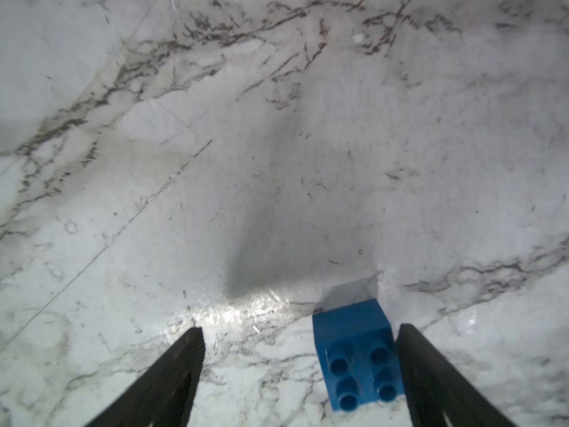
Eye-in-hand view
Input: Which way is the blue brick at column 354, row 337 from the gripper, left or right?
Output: right
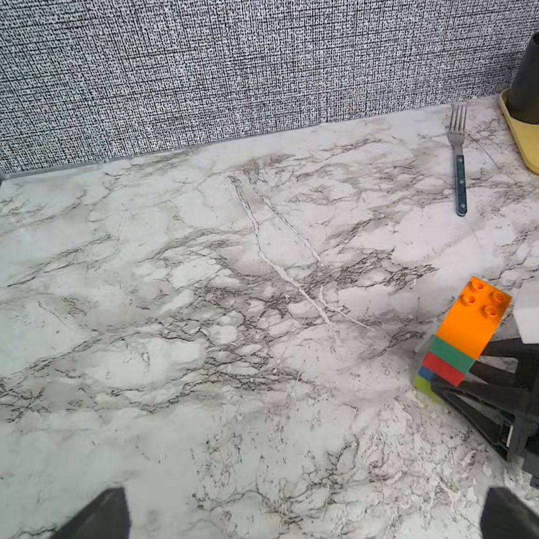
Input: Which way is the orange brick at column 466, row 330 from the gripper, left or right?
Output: right
